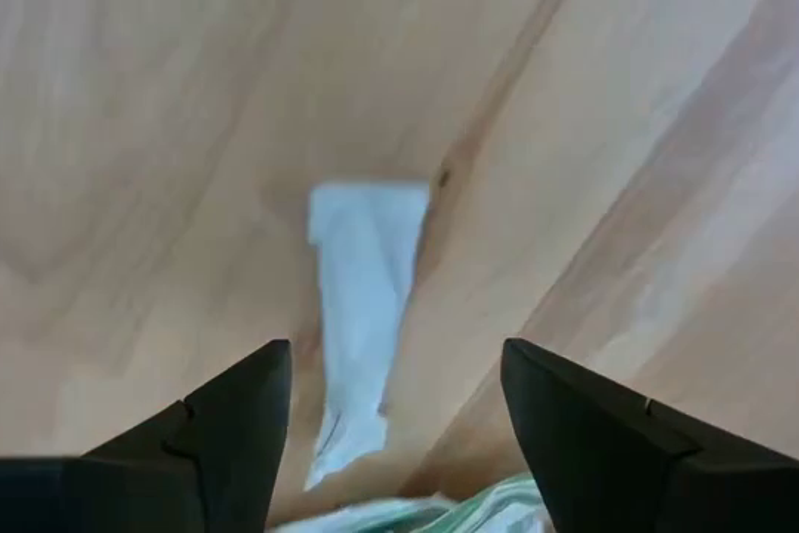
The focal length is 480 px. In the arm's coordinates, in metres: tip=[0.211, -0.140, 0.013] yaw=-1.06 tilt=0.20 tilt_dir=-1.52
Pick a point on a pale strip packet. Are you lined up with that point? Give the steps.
Pale strip packet: pixel (358, 320)
Where the gripper would land: (379, 320)
Offset right in the image: about -0.005 m
Offset up in the image: about 0.001 m
Image right, in the arm's axes = (cos(yaw), sin(yaw)) = (cos(-1.06), sin(-1.06)) = (0.489, -0.872)
Image up, in the arm's axes = (-sin(yaw), cos(yaw)) = (0.872, 0.489)
Move = offset right * image right + offset up * image up = -0.005 * (0.489, -0.872) + 0.001 * (0.872, 0.489) = (-0.002, 0.005) m
Target = tip + move = (0.211, -0.140) + (-0.002, 0.005) = (0.209, -0.135) m
Length of the move = sqrt((-0.002)^2 + 0.005^2) = 0.005 m
Lined up (within 0.02 m)? 0.005 < 0.02, so yes
